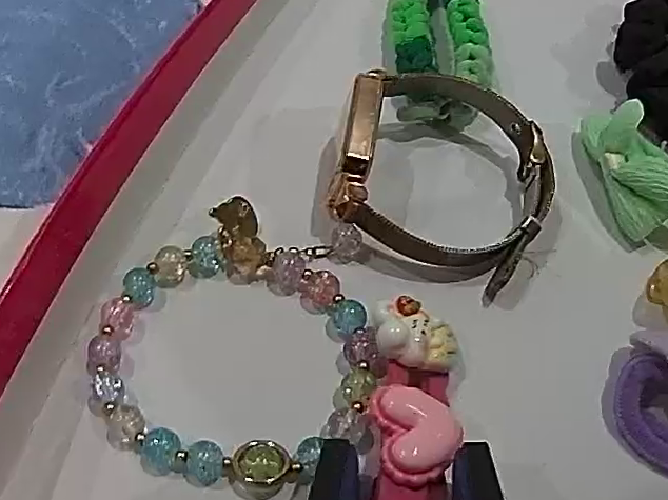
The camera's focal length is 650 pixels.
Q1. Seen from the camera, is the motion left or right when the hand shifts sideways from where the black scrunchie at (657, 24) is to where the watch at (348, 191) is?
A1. Left.

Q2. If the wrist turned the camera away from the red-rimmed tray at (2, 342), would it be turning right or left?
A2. Right.

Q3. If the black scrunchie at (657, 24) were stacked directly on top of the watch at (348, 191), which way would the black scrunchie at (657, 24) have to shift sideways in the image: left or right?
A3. Left.

